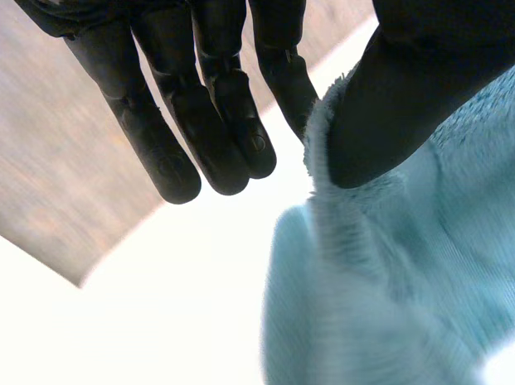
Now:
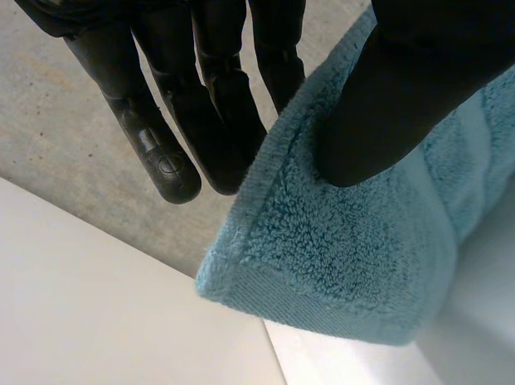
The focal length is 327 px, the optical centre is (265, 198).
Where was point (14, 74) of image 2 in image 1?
out of view
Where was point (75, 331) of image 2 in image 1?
out of view
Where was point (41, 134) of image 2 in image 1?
out of view
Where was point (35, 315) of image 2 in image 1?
out of view
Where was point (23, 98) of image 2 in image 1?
out of view
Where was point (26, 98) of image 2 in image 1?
out of view
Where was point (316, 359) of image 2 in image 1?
[107, 354]
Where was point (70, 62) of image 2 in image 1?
out of view
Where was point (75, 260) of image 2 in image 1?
out of view
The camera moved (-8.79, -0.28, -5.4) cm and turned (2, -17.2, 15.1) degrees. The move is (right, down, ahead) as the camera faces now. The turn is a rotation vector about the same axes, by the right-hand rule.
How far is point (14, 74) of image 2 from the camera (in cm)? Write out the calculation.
Match in image 1: out of view, so can't triangulate
Depth ≈ 58.9 cm
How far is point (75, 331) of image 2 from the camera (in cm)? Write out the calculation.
Match in image 1: out of view, so can't triangulate
Depth ≈ 39.0 cm
